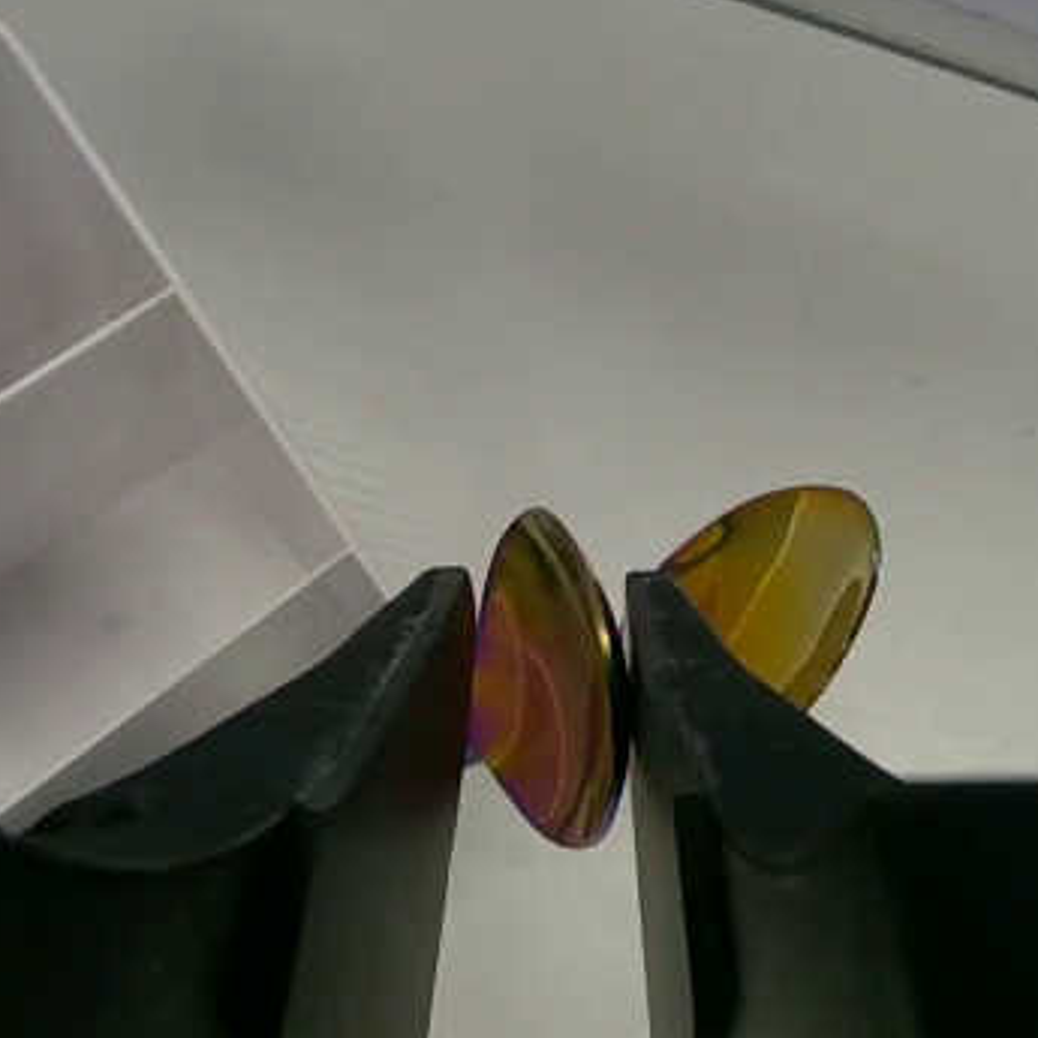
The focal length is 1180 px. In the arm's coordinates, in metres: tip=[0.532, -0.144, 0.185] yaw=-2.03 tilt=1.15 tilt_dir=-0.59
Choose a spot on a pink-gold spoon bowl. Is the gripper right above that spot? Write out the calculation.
Pink-gold spoon bowl: pixel (555, 681)
Where the gripper would land: (391, 677)
Offset right in the picture ≈ -0.001 m
Offset up in the picture ≈ -0.012 m
Picture right, in the arm's axes = (cos(yaw), sin(yaw)) = (cos(-2.03), sin(-2.03)) = (-0.443, -0.896)
Picture up, in the arm's axes = (-sin(yaw), cos(yaw)) = (0.896, -0.443)
Move = offset right · picture right + offset up · picture up = -0.001 · (-0.443, -0.896) + (-0.012) · (0.896, -0.443) = (-0.010, 0.006) m
New position = tip + move = (0.532, -0.144) + (-0.010, 0.006) = (0.522, -0.138) m
Distance to move = √((-0.010)² + 0.006²) = 0.012 m
Lined up (within 0.02 m)? 0.012 < 0.02, so yes
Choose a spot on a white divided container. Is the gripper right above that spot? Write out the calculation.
White divided container: pixel (1, 473)
Where the gripper would land: (391, 677)
Offset right in the picture ≈ -0.080 m
Offset up in the picture ≈ 0.027 m
Picture right, in the arm's axes = (cos(yaw), sin(yaw)) = (cos(-2.03), sin(-2.03)) = (-0.443, -0.896)
Picture up, in the arm's axes = (-sin(yaw), cos(yaw)) = (0.896, -0.443)
Move = offset right · picture right + offset up · picture up = -0.080 · (-0.443, -0.896) + 0.027 · (0.896, -0.443) = (0.060, 0.060) m
New position = tip + move = (0.532, -0.144) + (0.060, 0.060) = (0.592, -0.084) m
Distance to move = √(0.060² + 0.060²) = 0.085 m
Lined up (within 0.02 m)? 0.085 ≥ 0.02, so no
